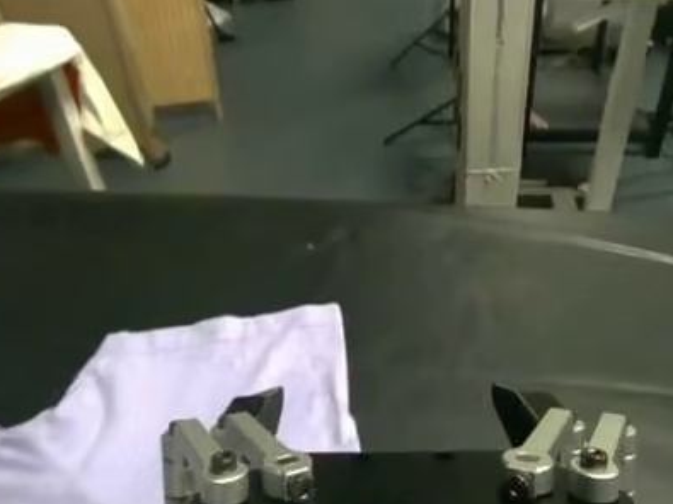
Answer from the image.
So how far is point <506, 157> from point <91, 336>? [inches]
38.2 inches.
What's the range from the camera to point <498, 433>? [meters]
0.281 meters.
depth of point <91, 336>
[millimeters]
367 millimeters.
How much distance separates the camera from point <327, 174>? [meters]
2.234 meters.
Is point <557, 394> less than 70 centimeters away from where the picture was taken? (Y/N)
Y.
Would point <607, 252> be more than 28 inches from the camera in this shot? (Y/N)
N.
